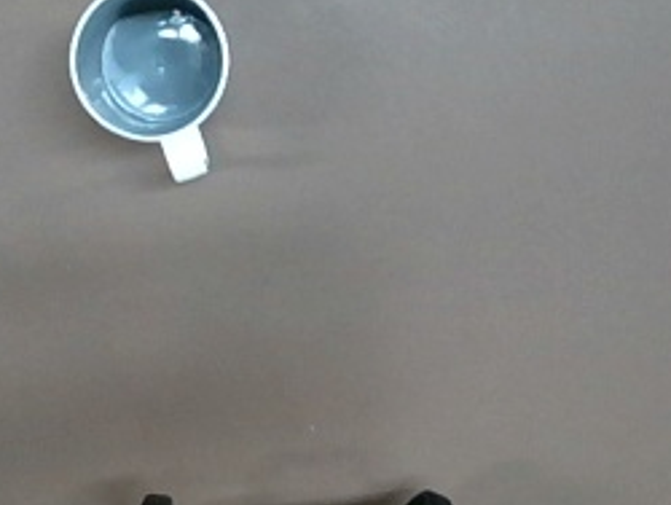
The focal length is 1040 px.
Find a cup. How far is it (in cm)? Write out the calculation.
Pixel: (146, 44)
Endpoints: (70, 59), (220, 91)
Size in the image = sqrt((220 - 70)**2 + (91 - 59)**2) = 153 px
Actual size ~ 9.0 cm
Distance from the camera = focal length * actual size / size in the image = 1040 * 9.0 / 153 = 61.2 cm
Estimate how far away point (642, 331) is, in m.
0.646
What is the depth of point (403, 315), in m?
0.645
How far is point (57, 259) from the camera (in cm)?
64.1
